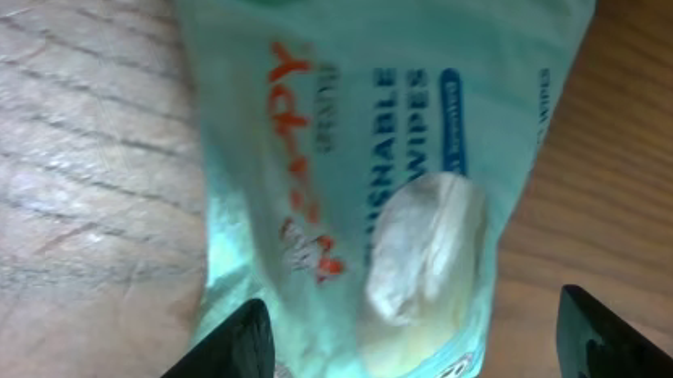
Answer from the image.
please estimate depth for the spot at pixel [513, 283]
15.8 cm
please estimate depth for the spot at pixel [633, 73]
13.0 cm
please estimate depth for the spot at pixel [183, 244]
13.1 cm
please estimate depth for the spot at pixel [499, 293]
15.8 cm
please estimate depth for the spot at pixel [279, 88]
8.0 cm
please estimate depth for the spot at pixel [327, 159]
8.2 cm
